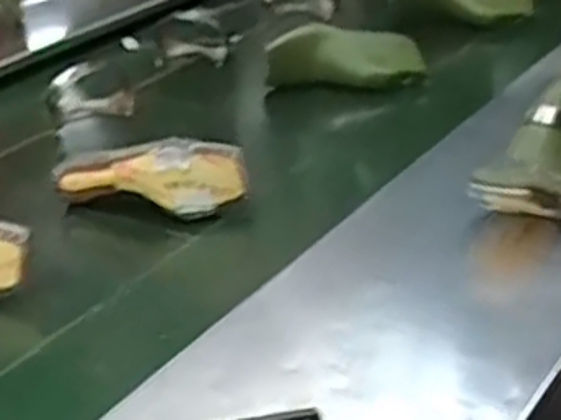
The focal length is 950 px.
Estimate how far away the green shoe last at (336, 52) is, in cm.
134.9
